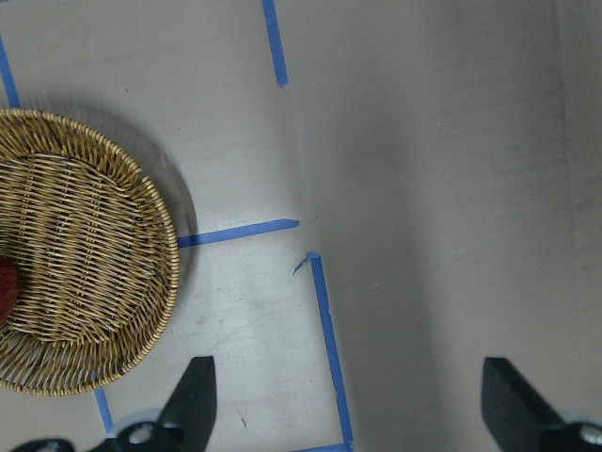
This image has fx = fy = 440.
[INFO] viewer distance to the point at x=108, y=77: 38.0 cm.
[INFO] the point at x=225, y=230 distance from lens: 40.3 cm.
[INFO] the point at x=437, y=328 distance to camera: 41.7 cm.
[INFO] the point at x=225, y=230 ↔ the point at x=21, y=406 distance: 31.7 cm.
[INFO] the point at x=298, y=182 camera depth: 39.4 cm.
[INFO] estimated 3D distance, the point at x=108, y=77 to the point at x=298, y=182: 18.7 cm.
